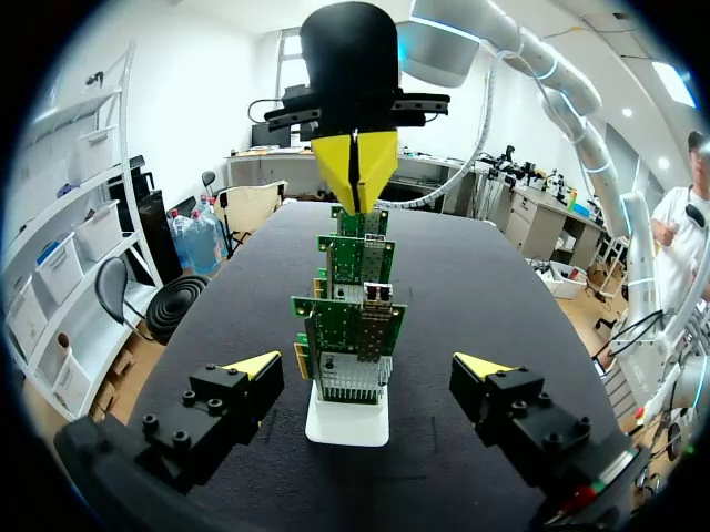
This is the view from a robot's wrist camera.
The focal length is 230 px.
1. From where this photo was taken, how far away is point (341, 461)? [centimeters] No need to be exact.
16 cm
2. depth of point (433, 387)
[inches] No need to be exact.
9 in
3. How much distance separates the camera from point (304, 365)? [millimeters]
158 mm
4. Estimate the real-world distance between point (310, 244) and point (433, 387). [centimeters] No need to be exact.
36 cm
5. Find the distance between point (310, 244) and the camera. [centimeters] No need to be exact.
48 cm
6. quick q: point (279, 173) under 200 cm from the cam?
no
